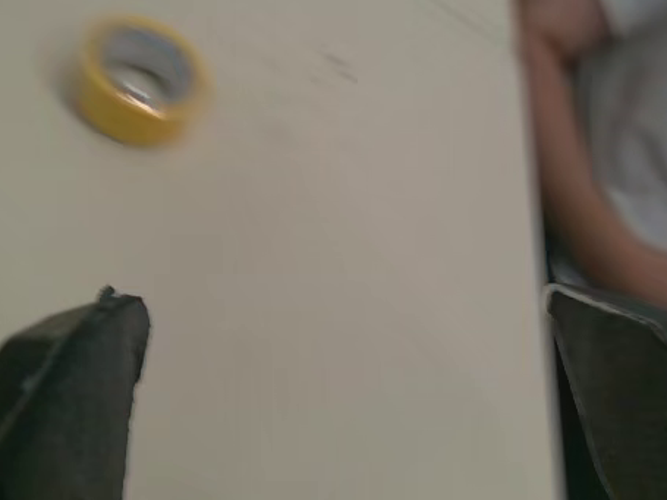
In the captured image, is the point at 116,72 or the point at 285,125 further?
the point at 285,125

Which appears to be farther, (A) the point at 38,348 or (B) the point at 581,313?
(B) the point at 581,313

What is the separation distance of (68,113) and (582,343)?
0.176 meters

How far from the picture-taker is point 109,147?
0.195 m

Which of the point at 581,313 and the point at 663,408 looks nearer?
the point at 663,408

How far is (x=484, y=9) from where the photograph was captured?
0.426 metres

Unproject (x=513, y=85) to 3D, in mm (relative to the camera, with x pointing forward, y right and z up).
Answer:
(390, 121, 111)

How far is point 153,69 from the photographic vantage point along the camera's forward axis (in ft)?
0.668

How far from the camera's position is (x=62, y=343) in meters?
0.069

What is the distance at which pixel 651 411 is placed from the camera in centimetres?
7.3

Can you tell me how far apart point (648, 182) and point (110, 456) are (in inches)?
23.90

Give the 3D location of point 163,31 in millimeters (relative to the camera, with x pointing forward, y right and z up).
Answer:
(206, -62, 80)

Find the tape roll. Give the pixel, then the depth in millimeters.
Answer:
[139,78], 200 millimeters

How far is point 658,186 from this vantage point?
568 millimetres

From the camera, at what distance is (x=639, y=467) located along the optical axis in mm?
75

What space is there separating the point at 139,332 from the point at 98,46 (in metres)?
0.134

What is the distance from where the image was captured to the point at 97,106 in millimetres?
192

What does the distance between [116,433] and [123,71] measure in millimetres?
152
